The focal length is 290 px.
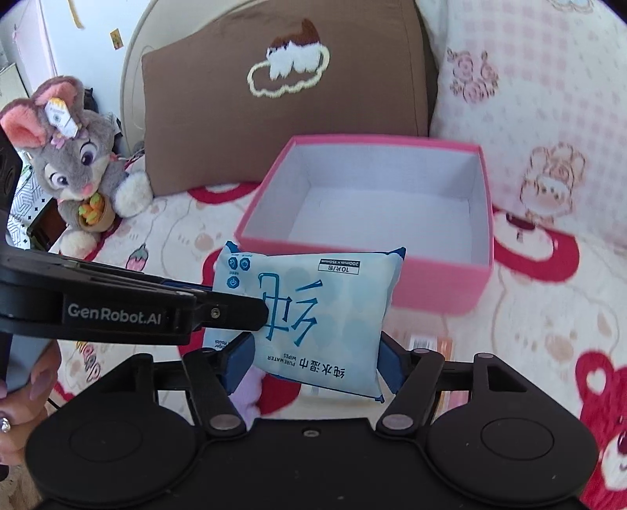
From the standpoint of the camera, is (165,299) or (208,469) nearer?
(208,469)

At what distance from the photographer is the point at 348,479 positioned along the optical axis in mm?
41

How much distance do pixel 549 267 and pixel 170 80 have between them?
0.780m

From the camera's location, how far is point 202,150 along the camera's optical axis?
1.693ft

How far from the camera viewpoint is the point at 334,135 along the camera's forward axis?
396 millimetres

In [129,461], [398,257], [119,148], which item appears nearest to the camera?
[129,461]

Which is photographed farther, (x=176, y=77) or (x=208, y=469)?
(x=176, y=77)

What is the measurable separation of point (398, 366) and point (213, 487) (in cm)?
7.4

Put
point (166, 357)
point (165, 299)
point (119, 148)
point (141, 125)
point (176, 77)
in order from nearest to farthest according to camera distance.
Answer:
point (165, 299) < point (166, 357) < point (176, 77) < point (141, 125) < point (119, 148)

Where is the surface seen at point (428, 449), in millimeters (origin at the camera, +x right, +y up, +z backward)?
(23, -34, -45)

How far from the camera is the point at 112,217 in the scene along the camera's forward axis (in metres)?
0.574

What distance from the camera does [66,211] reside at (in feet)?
1.652

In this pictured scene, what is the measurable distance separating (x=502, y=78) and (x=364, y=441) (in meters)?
0.409

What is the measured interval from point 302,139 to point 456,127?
23.1 cm

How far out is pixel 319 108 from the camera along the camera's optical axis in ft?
1.255

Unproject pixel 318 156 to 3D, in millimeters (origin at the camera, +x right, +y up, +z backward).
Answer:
(13, 182, -439)

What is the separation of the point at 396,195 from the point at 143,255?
0.498m

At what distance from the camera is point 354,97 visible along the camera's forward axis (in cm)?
35.4

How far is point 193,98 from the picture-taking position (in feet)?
1.526

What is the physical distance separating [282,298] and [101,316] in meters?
0.090

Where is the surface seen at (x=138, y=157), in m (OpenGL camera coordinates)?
(-0.585, 0.388, -0.812)

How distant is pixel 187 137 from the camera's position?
0.509m

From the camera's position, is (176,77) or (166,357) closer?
(166,357)
